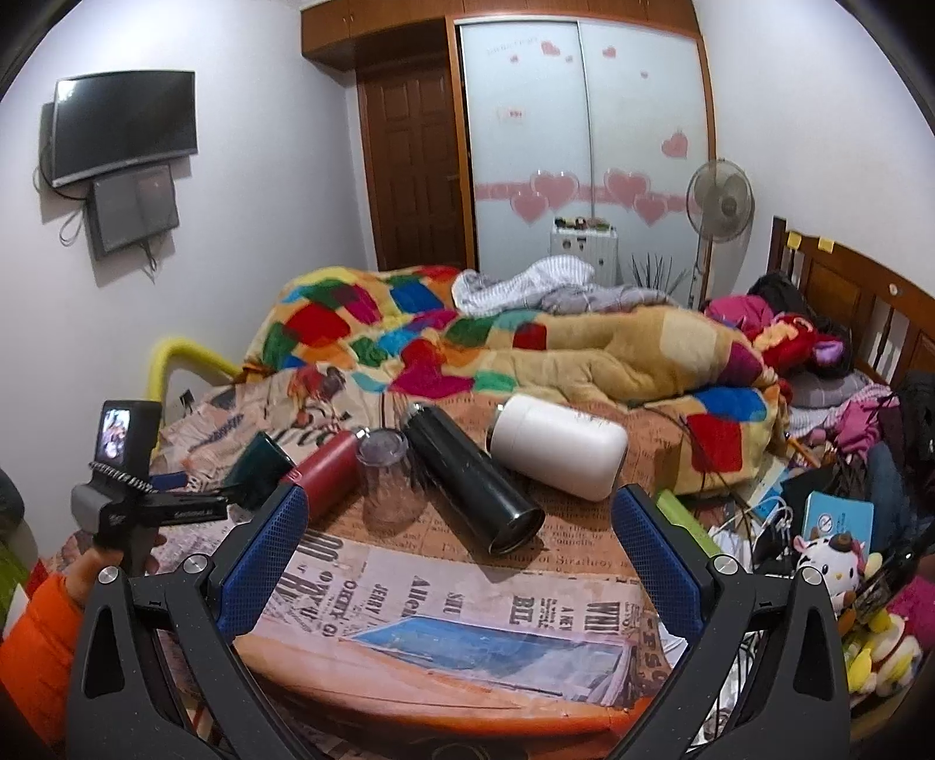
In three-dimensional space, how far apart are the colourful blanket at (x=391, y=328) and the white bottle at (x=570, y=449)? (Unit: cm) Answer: ~75.3 cm
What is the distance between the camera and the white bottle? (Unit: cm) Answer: ~32.7 cm
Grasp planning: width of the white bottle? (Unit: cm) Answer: ~7.9 cm
